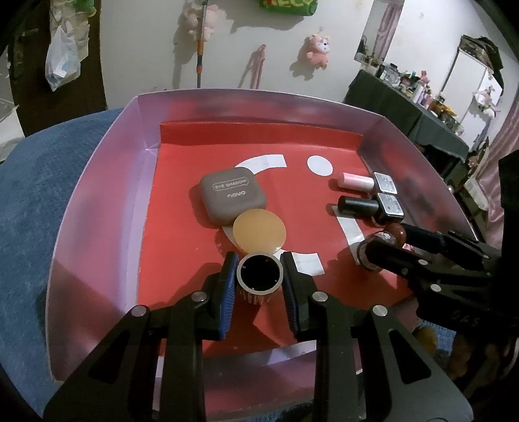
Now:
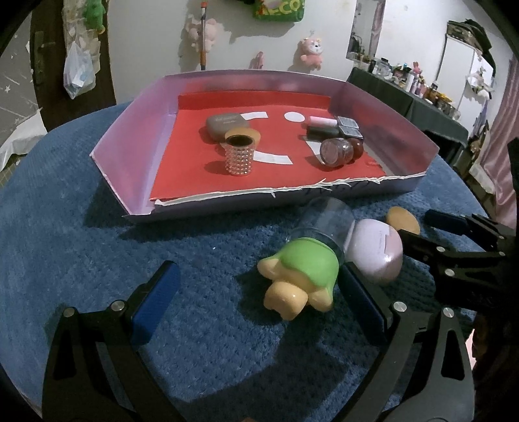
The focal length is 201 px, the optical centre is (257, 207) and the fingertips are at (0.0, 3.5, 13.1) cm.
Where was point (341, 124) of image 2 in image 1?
[379, 189]
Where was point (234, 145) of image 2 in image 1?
[250, 287]
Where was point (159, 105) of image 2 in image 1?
[134, 137]
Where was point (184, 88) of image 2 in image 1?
[168, 114]
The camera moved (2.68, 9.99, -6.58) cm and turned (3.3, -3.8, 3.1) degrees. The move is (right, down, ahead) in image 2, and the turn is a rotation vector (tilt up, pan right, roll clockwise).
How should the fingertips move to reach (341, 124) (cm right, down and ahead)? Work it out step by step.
Same point in image 1: (379, 189)
Lens distortion: too large to triangulate
Estimated depth ~ 25.0 cm
Right of the camera ~ 12.0 cm
Down from the camera ~ -11.8 cm
Offset = (right, down, depth) - fingertips = (12.0, -11.8, 25.0) - (0.0, 3.5, 13.1) = (12.0, -15.3, 11.9) cm
Between the fingers? no
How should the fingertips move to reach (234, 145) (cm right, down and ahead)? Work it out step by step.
Same point in image 1: (250, 287)
Lens distortion: small
Corrected for the turn = (250, 287) rotated by (-3.3, 3.8, -3.1) degrees = (268, 301)
Shift in y = 301 - 145 = 156 px
Pixels from centre = 301 - 207 = 94 px
Depth = (focal length * move down - pixels from centre * move ahead) / shift = (201 * 9.99 - 94 * (-6.58)) / 156 = (2007.99 - (-618.52)) / 156 = 2626.51 / 156 = 16.8 cm
Right of the camera ~ -2.0 cm
Down from the camera ~ -5.4 cm
Offset = (right, down, depth) - fingertips = (-2.0, -5.4, 16.8) - (0.0, 3.5, 13.1) = (-2.0, -8.9, 3.7) cm
Between the fingers? no
